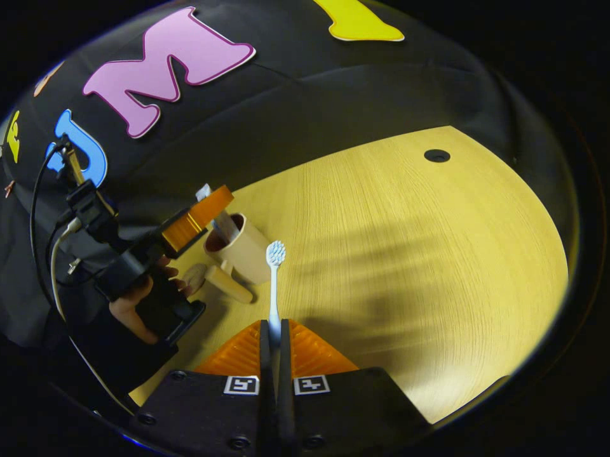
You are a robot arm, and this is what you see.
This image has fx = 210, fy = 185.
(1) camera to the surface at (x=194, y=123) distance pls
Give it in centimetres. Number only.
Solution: 33.9
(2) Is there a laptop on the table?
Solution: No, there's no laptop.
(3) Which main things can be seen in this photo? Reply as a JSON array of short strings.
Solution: ["toothbrush", "cup", "wooden table", "black gripper with orange fingers", "second hand-held gripper", "person's hand", "cables", "colourful letters", "black backdrop"]
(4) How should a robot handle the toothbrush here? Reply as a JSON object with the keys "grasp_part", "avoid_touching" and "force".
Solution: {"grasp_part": "handle", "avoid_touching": "bristles", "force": "gentle but firm enough to stop it slipping or twisting"}
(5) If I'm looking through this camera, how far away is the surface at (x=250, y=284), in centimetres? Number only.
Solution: 29.6
